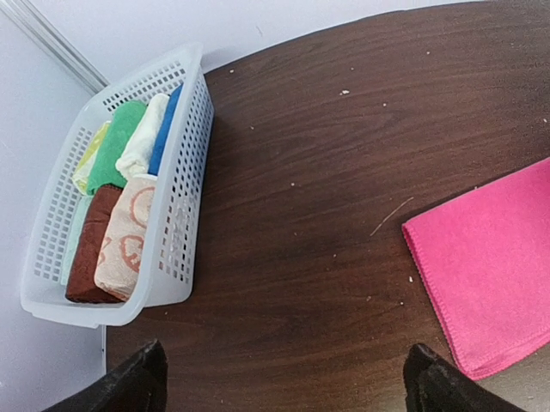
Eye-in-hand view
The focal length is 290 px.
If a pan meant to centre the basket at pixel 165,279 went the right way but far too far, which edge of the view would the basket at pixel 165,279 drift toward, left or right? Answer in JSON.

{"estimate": "right"}

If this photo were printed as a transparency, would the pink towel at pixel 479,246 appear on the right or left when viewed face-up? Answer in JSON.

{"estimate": "right"}

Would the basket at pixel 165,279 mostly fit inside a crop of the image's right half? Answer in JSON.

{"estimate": "no"}

